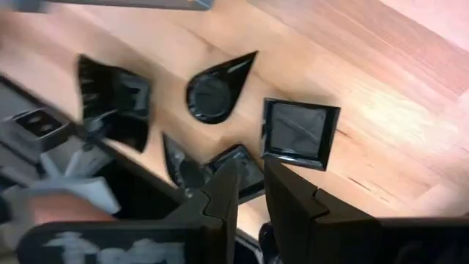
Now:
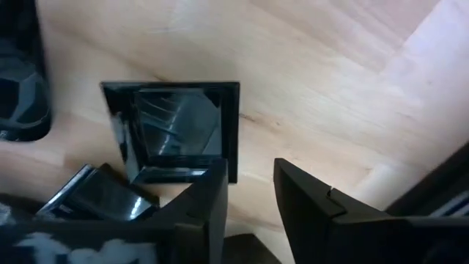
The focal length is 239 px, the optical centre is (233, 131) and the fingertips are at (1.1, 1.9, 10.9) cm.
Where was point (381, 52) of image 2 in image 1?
[440, 101]
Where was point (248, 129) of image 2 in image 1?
[338, 139]
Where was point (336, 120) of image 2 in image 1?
[404, 143]
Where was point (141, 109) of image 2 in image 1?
[276, 116]
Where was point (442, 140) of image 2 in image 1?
out of view
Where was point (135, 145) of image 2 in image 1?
[266, 137]
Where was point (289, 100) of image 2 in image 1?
[369, 123]
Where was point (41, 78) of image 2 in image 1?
[229, 91]
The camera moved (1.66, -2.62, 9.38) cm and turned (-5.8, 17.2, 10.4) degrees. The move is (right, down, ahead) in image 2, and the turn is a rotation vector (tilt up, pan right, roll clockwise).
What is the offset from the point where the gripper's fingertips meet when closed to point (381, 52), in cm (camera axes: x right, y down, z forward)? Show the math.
In image 1: (440, 101)
Lens distortion: small
Corrected for the turn = (440, 101) rotated by (5.8, -17.2, -10.4) degrees = (332, 58)
Disparity in x = 332 − 381 = -49 px
Pixels from centre = 332 − 233 = 99 px
Depth = (focal length × move right − pixels from centre × move ahead) ÷ disparity = (239 × 1.66 − 99 × 9.38) ÷ (-49) = (396.74 − 928.62) ÷ (-49) = -531.88 ÷ (-49) = 10.9 cm
Right of the camera = (x − centre x) × depth ÷ focal length = (381 − 233) × 10.9 ÷ 239 = 6.7 cm
Down from the camera = (y − centre y) × depth ÷ focal length = (52 − 131) × 10.9 ÷ 239 = -3.6 cm
From the fingertips = (right, down, depth) − fingertips = (6.7, -3.6, 10.9) − (1.1, 1.9, 10.9) = (5.6, -5.5, 0.0) cm
Between the fingers? no
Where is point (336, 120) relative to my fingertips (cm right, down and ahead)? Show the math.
In image 1: (404, 143)
Lens distortion: small, but the point shifts too little to triangulate reliably
Depth ≈ 13.6 cm
Right of the camera = (x − centre x) × depth ÷ focal length = (336 − 233) × 13.6 ÷ 239 = 5.9 cm
Down from the camera = (y − centre y) × depth ÷ focal length = (120 − 131) × 13.6 ÷ 239 = -0.6 cm
From the fingertips = (right, down, depth) − fingertips = (5.9, -0.6, 13.6) − (1.1, 1.9, 10.9) = (4.8, -2.5, 2.7) cm
Between the fingers? no
